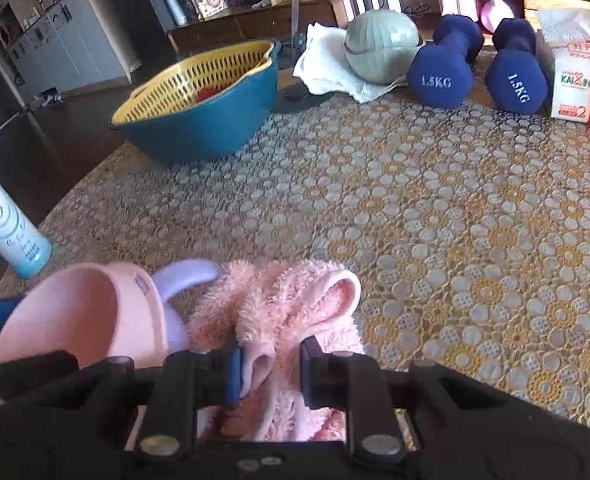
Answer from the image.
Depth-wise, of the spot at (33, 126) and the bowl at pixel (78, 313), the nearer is the bowl at pixel (78, 313).
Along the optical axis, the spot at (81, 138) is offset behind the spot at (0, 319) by 2040 millimeters.
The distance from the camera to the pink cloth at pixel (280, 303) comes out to 132 millimeters.
